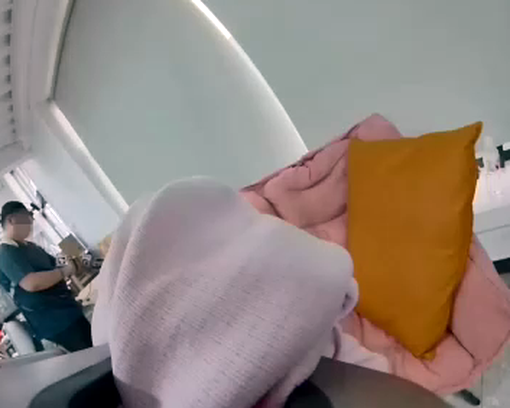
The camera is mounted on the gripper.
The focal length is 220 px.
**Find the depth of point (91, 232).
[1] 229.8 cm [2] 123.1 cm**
1

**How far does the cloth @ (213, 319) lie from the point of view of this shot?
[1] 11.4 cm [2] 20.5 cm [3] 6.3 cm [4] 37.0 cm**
3

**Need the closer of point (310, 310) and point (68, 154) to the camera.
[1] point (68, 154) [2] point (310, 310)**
2

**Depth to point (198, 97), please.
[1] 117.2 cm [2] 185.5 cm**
1

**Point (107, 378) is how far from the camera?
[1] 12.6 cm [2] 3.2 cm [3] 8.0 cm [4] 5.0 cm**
4

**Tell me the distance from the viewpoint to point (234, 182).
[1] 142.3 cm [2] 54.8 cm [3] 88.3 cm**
1

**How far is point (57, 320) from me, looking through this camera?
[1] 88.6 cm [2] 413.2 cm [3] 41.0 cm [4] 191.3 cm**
1

